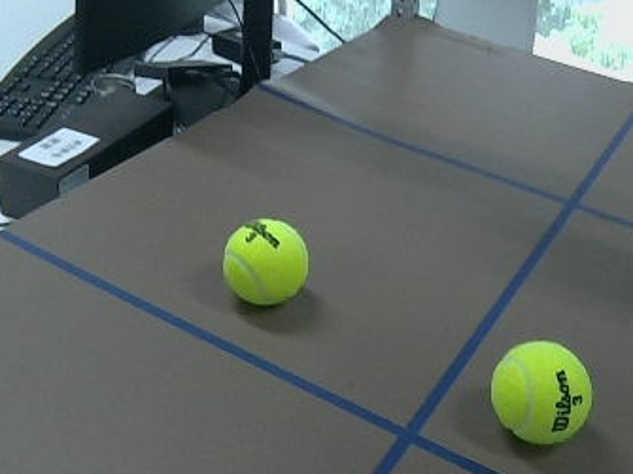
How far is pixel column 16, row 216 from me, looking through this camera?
105.8 cm
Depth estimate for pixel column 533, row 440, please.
64.0 cm
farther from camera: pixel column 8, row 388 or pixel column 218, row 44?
Pixel column 218, row 44
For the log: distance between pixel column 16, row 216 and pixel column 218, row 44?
36.5 cm
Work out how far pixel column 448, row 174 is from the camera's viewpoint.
106.2 cm
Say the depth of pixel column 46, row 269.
79.2 cm
